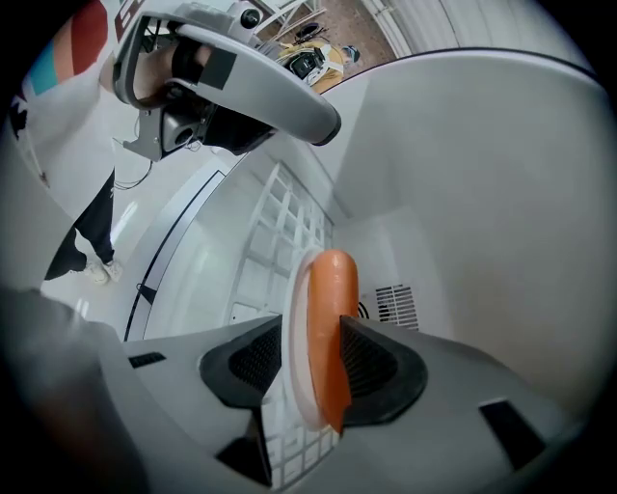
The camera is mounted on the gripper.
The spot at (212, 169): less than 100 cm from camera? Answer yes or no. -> yes
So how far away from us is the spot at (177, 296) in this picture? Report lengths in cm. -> about 20.6 cm
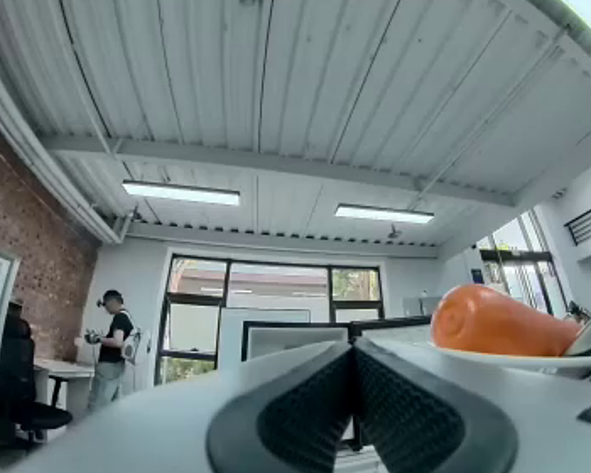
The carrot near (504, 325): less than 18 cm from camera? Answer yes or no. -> yes
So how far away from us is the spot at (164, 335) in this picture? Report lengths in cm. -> about 379.7 cm
